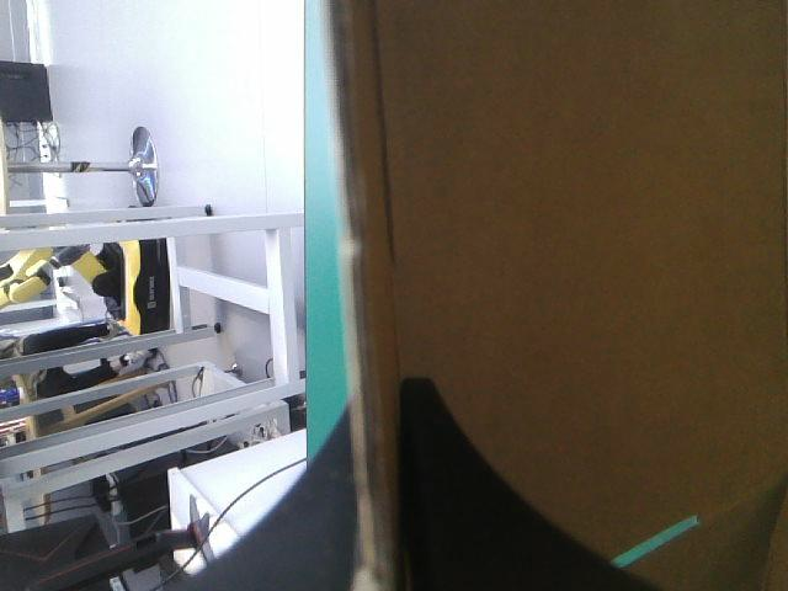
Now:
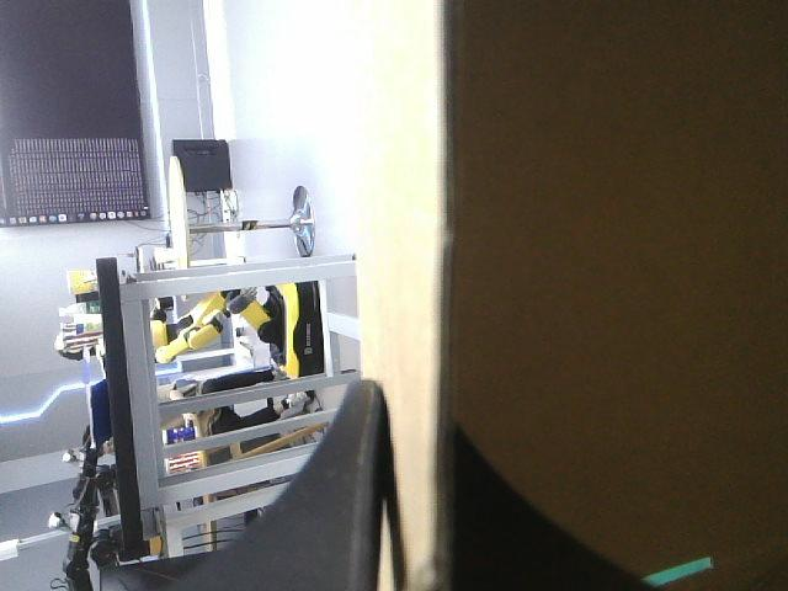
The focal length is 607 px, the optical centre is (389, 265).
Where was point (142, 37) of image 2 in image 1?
out of view
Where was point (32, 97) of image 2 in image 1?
out of view
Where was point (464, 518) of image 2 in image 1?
on the gripper
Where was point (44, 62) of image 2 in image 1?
out of view
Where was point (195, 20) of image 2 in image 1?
out of view
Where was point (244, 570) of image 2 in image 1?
on the gripper
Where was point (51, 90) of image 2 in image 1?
out of view
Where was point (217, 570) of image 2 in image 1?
on the gripper
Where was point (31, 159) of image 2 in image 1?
out of view
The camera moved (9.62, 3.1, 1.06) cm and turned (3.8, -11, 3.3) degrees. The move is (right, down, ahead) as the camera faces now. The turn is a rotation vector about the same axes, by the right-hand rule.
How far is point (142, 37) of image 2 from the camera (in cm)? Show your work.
Match in image 1: out of view, so can't triangulate
Depth by eye ≈ 401.4 cm
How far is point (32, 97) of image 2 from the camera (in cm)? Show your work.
Match in image 1: out of view, so can't triangulate
Depth by eye ≈ 379.1 cm
